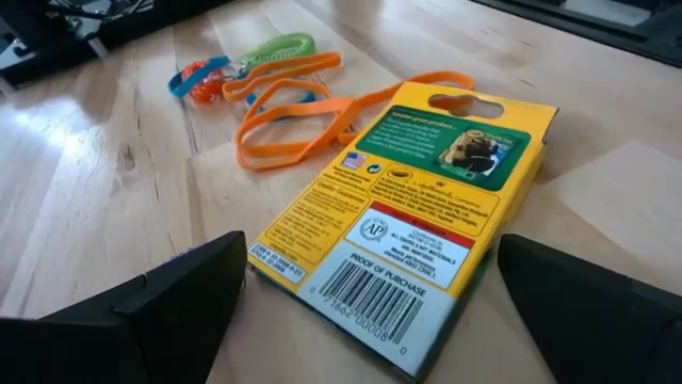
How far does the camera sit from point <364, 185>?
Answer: 11.9 cm
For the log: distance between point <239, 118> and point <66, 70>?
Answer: 29.0 cm
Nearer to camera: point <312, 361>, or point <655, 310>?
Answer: point <655, 310>
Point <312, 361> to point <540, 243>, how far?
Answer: 7.3 cm
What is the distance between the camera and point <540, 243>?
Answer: 10.0 cm
